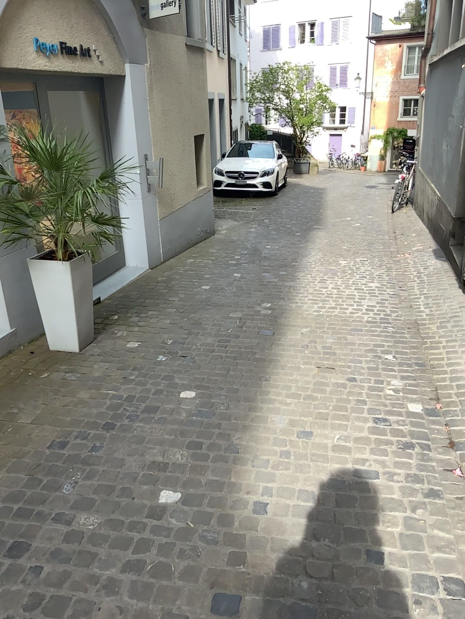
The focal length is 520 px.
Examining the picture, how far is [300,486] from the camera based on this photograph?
235cm

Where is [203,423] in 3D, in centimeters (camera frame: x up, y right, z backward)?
(-67, -15, -286)

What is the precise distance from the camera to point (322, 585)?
1844 mm

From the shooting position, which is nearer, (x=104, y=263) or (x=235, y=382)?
(x=235, y=382)

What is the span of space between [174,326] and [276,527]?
2.33 meters

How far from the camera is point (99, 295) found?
4.85 metres

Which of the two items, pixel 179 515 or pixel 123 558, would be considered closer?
pixel 123 558

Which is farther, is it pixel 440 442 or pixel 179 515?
pixel 440 442

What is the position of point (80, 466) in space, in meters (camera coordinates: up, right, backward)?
(-0.79, -0.73, -2.49)

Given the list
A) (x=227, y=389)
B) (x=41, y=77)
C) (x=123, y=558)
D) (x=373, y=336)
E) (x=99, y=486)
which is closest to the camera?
(x=123, y=558)

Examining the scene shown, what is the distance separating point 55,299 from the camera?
3.65m

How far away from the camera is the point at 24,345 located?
3824mm

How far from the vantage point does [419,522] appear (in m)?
2.13

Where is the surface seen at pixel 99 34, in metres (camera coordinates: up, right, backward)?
(2.45, -1.20, -4.70)

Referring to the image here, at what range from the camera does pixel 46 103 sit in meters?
4.36

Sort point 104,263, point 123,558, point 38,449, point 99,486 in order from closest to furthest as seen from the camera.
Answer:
point 123,558 < point 99,486 < point 38,449 < point 104,263

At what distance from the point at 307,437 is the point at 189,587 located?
1083mm

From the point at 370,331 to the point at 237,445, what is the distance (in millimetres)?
1881

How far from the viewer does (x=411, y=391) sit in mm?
3189

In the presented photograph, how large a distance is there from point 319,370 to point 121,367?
1345mm

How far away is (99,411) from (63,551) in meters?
1.05

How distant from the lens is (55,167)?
3305 mm

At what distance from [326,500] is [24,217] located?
252 centimetres
